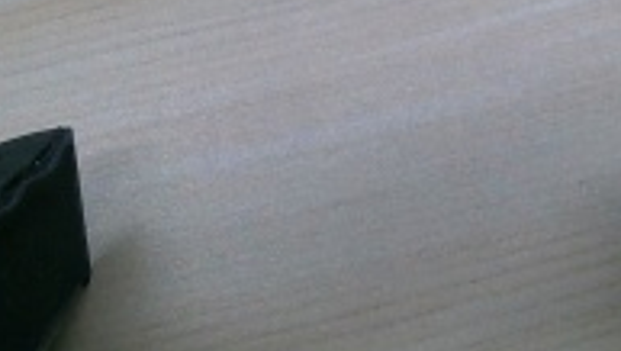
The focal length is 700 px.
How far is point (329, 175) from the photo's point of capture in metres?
0.11

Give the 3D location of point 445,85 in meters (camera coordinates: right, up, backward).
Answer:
(0.022, 0.015, -0.115)

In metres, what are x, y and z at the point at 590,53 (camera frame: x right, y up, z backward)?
(0.048, 0.021, -0.117)

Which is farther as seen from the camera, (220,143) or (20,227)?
(220,143)

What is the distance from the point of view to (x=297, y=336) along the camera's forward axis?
0.331 feet

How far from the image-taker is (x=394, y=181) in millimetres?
109

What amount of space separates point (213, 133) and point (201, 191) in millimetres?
10

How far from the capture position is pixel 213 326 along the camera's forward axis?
10.2 centimetres

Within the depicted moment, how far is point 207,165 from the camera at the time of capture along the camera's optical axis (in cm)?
11.1

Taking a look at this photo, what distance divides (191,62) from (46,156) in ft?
0.13

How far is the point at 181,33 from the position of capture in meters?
0.12

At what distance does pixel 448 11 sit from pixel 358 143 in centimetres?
3.0

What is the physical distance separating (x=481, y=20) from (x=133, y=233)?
68mm

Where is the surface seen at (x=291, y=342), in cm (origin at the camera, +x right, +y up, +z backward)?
(-0.3, -2.3, -10.0)

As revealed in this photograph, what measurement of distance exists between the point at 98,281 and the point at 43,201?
28 millimetres

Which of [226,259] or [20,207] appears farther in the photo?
[226,259]

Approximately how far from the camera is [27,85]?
0.387 ft

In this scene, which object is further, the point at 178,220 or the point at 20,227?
the point at 178,220

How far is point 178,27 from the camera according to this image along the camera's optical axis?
12.1 cm

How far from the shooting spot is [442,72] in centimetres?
11.6

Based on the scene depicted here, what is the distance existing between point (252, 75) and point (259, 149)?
0.01 m
